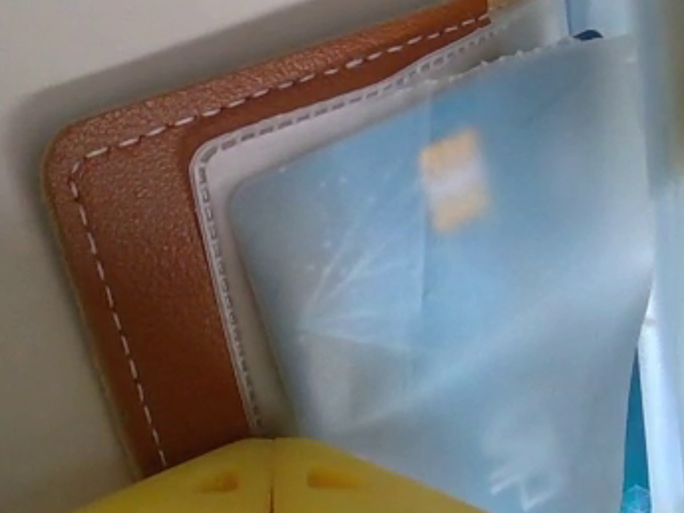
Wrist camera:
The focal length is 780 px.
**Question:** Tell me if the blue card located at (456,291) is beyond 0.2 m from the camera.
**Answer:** no

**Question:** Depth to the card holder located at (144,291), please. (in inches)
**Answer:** approximately 3.1 in

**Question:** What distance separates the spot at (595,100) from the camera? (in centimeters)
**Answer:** approximately 10.9 cm

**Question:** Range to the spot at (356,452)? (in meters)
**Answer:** approximately 0.097 m

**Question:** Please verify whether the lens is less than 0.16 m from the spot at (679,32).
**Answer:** yes

